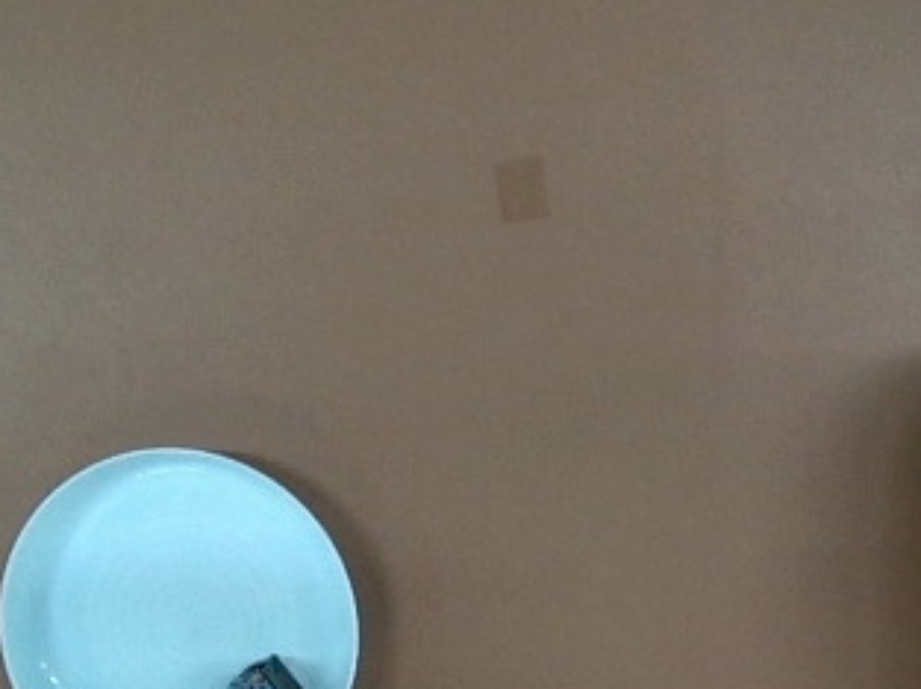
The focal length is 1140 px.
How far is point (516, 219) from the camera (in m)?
0.56
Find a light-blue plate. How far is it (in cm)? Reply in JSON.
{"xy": [172, 569], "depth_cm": 58.5}
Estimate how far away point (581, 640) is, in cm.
58.2
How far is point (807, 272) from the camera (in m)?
0.55
